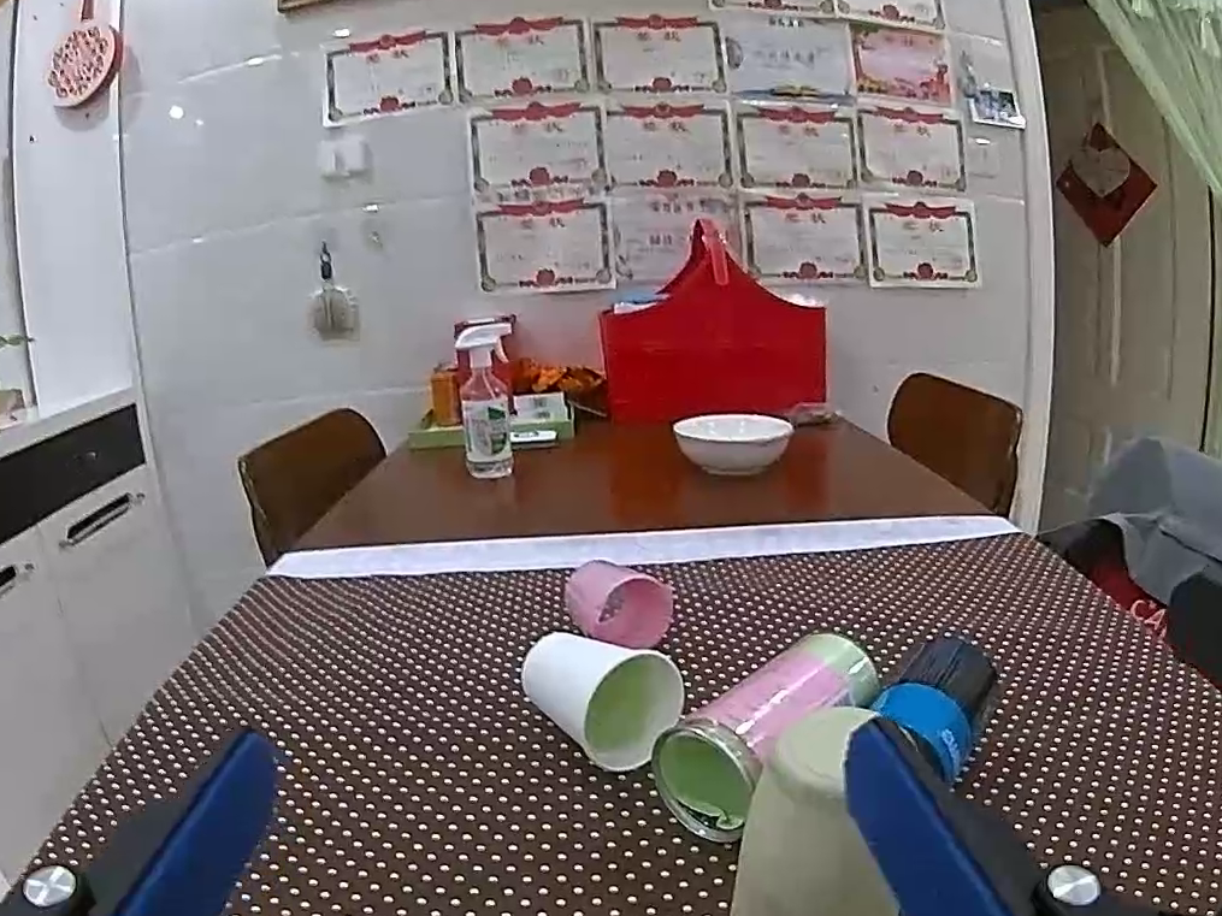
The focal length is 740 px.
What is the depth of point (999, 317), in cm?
144.6
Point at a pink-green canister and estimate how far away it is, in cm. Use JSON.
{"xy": [707, 764], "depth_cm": 36.2}
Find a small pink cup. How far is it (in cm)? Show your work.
Pixel: (613, 602)
Edges: (566, 588), (670, 623)
Span in pixels = sqrt((670 - 566)^2 + (623 - 588)^2) = 110 px
True span ≈ 8.4 cm
Distance from the camera = focal length * true span / span in pixels = 740 * 8.4 / 110 = 56.5 cm
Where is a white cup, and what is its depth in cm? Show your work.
Pixel: (613, 699)
Edges: (563, 731), (643, 650)
Span in pixels = sqrt((643 - 563)^2 + (731 - 650)^2) = 114 px
True span ≈ 6.5 cm
Distance from the camera = focal length * true span / span in pixels = 740 * 6.5 / 114 = 42.2 cm
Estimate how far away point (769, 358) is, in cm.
130.2
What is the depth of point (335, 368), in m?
1.54
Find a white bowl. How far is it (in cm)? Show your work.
Pixel: (727, 444)
Edges: (679, 444), (786, 444)
Span in pixels = 786 - 679 = 107 px
True span ≈ 14.7 cm
Distance from the camera = focal length * true span / span in pixels = 740 * 14.7 / 107 = 101.7 cm
